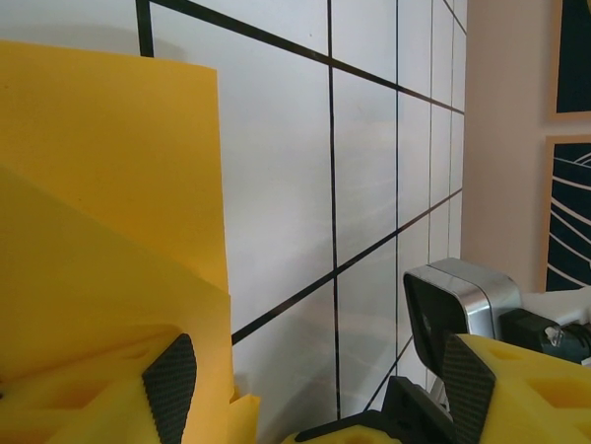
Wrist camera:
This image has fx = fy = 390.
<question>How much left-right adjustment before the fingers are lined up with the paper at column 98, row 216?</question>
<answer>0.046 meters to the left</answer>
